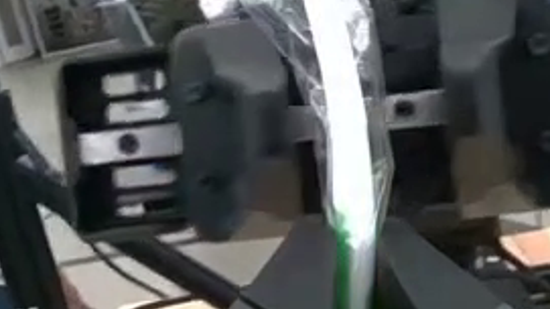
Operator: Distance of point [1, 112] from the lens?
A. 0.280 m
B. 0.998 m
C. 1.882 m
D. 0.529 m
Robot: D. 0.529 m
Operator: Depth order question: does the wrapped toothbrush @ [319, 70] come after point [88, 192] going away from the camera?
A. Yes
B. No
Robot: B. No
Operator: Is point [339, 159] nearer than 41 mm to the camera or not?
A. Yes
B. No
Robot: B. No
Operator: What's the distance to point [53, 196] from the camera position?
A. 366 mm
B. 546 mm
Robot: B. 546 mm
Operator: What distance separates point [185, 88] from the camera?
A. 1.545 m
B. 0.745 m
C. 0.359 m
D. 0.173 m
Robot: D. 0.173 m
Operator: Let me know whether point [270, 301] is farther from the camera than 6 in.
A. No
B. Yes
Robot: A. No
